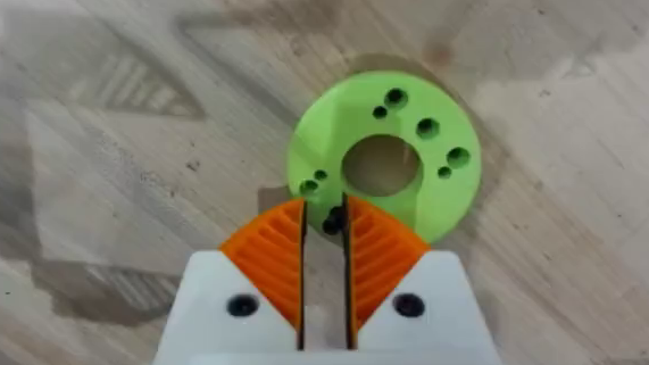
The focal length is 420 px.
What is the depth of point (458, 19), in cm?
18.2
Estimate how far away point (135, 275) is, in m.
0.252
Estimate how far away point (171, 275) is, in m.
0.250
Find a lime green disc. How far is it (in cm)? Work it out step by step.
Position in the image: (389, 104)
Opposite edges: (291, 143), (480, 164)
Size in pixels = √((480 − 291)² + (164 − 143)²) = 190 px
Actual size ≈ 9.2 cm
Distance from the camera = focal length × actual size ÷ size in pixels = 420 × 9.2 ÷ 190 = 20.3 cm
